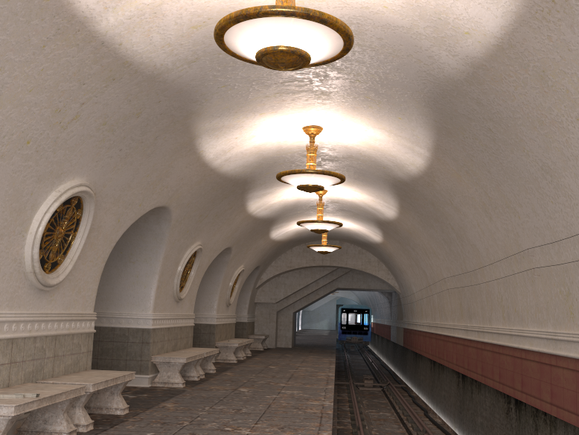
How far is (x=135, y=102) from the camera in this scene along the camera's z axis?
6.79 metres

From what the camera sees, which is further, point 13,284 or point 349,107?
point 349,107

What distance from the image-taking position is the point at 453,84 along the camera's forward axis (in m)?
6.51

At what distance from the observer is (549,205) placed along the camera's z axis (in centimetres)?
664

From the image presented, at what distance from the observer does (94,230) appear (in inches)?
317

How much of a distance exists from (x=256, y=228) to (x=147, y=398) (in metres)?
7.48

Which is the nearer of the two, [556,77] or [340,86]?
[556,77]

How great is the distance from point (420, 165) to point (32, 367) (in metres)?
5.92

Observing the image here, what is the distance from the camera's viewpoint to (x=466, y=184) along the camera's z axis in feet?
29.0

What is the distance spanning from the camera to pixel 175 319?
1286 cm

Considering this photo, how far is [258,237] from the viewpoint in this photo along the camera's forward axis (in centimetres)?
1792

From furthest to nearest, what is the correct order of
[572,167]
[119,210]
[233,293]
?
[233,293] > [119,210] > [572,167]

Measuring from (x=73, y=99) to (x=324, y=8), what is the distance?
2378 mm

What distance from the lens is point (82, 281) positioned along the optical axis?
811 cm

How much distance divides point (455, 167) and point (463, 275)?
3857 millimetres

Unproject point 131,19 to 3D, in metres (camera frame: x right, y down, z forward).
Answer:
(-1.29, -1.61, 5.45)

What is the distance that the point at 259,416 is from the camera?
330 inches

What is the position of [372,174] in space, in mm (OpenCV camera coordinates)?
(1499, -771, 11912)

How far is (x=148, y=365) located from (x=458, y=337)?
6.10 metres

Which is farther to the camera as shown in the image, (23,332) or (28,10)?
(23,332)

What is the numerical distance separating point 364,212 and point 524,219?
28.5 ft

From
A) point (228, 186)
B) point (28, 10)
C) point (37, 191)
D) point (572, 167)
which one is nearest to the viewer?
point (28, 10)

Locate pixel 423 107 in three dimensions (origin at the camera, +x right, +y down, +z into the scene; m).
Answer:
(1.53, -1.25, 7.54)
